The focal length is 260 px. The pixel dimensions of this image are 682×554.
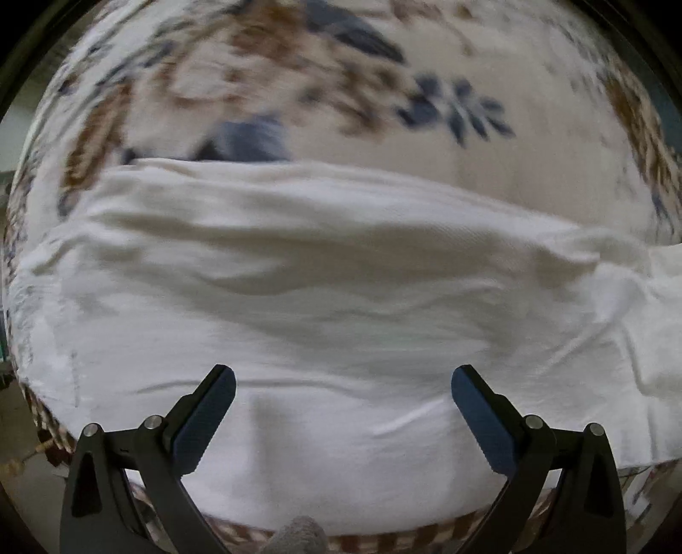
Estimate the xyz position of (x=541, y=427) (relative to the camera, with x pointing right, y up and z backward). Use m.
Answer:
(0.062, -0.044, -0.056)

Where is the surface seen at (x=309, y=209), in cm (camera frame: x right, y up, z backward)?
(-1.7, 4.1, -12.9)

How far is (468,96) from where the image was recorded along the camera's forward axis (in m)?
0.11

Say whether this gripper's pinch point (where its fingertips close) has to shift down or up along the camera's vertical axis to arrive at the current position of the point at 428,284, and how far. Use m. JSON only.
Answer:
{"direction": "up", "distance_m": 0.037}

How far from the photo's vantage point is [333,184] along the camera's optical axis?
127 mm

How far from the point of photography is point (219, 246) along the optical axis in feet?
0.44

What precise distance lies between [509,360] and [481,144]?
0.409ft

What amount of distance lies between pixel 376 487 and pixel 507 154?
216 mm

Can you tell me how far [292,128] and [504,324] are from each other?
0.16 metres

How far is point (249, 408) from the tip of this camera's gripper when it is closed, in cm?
6.3

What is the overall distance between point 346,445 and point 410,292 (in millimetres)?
92

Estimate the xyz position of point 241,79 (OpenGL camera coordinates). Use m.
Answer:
(-0.071, 0.144, -0.126)

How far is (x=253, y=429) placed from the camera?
0.431 ft

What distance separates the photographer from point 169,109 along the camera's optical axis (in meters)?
0.13

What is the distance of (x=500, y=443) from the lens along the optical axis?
60mm

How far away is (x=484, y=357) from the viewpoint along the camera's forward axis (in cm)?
12.2

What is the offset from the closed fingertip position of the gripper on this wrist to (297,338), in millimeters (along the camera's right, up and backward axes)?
(-23, 9, -1)

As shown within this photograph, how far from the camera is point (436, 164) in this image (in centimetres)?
12.3

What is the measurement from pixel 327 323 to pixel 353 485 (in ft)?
0.34

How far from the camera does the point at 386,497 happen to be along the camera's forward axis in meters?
0.12

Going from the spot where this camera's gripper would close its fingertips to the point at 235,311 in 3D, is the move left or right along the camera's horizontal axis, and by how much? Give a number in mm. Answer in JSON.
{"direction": "left", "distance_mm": 59}

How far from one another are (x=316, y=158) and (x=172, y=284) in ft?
0.38
